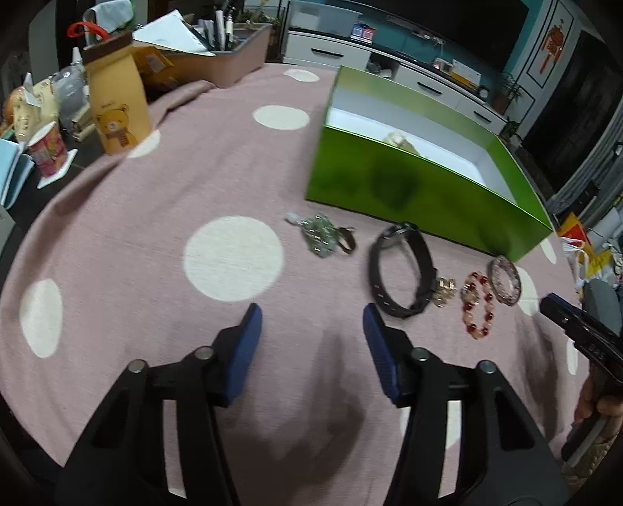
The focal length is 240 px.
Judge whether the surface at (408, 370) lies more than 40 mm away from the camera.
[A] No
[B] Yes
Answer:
[B]
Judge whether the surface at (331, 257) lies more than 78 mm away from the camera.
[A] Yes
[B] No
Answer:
[A]
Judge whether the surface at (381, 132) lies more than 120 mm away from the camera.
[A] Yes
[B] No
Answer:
[A]
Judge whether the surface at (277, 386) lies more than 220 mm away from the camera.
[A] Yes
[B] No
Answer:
[B]
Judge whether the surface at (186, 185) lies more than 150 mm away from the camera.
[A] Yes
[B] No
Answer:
[A]
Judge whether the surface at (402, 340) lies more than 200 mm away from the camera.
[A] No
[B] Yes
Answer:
[A]
